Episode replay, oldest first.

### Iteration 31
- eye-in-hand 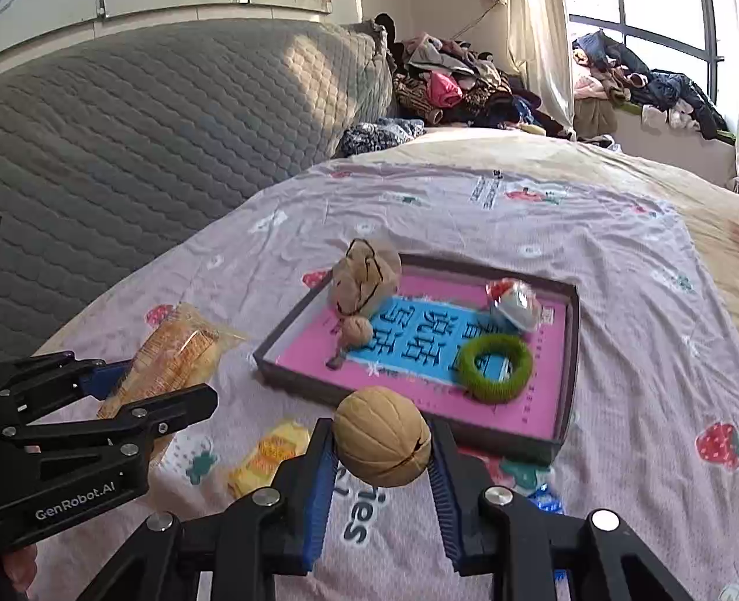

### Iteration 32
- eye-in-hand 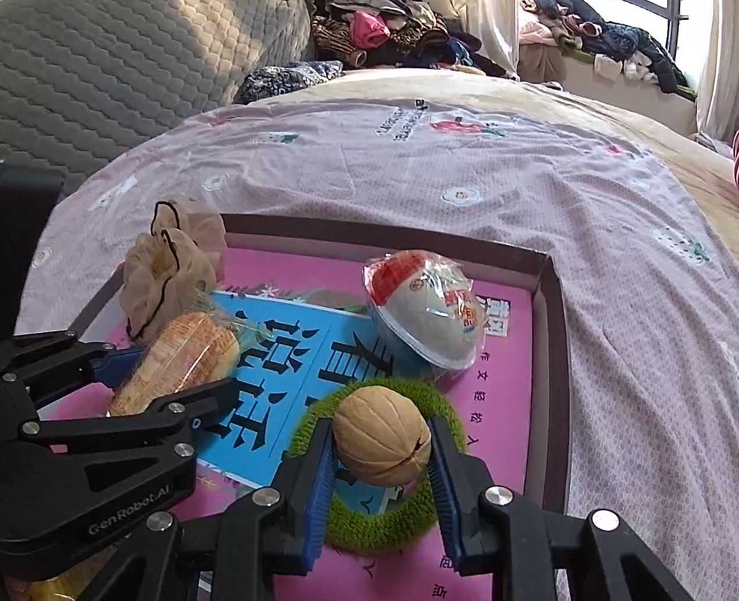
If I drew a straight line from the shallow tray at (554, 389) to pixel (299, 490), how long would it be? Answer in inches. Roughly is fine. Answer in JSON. {"result_in": 5}
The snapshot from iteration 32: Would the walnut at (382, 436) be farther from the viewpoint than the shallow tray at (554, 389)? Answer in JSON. {"result": false}
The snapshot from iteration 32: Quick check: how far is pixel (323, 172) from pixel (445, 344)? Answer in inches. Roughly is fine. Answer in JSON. {"result_in": 11}
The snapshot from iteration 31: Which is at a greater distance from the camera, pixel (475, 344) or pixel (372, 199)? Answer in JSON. {"result": "pixel (372, 199)"}
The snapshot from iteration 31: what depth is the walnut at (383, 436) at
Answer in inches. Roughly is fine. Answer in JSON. {"result_in": 4}
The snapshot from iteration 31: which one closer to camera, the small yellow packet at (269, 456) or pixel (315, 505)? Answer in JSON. {"result": "pixel (315, 505)"}
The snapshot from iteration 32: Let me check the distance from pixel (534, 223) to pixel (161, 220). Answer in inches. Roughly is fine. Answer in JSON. {"result_in": 12}
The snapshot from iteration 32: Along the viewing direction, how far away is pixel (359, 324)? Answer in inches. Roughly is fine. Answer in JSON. {"result_in": 8}
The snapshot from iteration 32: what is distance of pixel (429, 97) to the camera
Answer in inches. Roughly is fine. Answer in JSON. {"result_in": 30}
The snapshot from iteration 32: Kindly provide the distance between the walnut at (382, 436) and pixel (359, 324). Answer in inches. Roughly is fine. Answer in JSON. {"result_in": 5}
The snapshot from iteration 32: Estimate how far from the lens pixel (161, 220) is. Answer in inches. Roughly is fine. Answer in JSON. {"result_in": 9}
